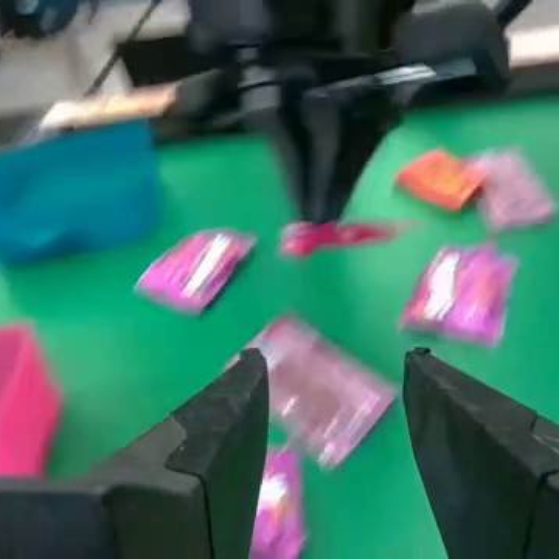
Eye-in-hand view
[request] From the camera's view, is it untrue that the paler translucent pink packet at pixel (458,305) is not to the left of the pale pink packet at pixel (185,278)?
[reply] no
[request] Which appears later when sweeping across the photo from right to left, the paler translucent pink packet at pixel (458,305) or the pale pink packet at pixel (185,278)?
[reply] the pale pink packet
